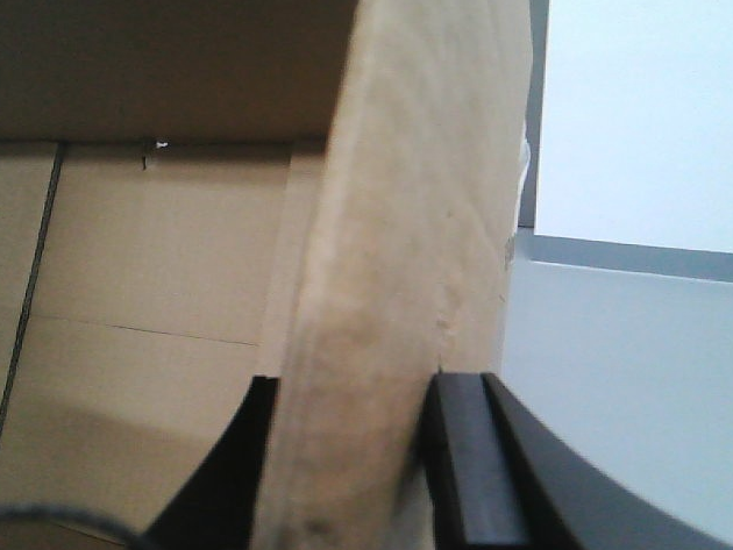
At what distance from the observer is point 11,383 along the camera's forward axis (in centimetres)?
42.1

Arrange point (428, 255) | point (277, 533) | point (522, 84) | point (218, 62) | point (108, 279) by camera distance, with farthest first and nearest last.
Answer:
point (108, 279) → point (218, 62) → point (522, 84) → point (428, 255) → point (277, 533)

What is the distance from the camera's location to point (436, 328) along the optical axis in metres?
0.117

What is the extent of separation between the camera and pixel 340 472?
76 millimetres

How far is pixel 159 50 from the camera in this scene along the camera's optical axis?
294mm

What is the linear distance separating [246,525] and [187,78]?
0.950 feet

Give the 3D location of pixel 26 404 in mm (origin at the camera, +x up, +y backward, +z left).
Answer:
(-92, -415, 242)

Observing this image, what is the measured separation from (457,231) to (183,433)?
0.291 metres

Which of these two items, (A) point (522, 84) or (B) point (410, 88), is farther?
(A) point (522, 84)

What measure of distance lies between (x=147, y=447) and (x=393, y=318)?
1.101 ft

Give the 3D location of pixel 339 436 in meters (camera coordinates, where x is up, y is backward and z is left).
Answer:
(-0.021, -0.075, 0.004)

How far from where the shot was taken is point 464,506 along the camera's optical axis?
3.03 inches

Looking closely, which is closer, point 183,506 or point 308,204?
point 183,506

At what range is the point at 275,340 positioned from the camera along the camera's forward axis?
1.167 ft

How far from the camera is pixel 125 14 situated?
0.879 feet

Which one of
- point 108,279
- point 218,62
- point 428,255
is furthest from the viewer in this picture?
point 108,279

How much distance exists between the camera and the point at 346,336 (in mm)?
75

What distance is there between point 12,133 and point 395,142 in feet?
1.469

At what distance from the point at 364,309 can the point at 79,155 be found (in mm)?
432

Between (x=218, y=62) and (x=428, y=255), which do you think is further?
(x=218, y=62)

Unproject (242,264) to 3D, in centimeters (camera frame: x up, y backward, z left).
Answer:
(0.7, -37.9, 8.2)

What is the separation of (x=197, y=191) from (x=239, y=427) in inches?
13.01

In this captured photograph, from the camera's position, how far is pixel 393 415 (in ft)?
0.294
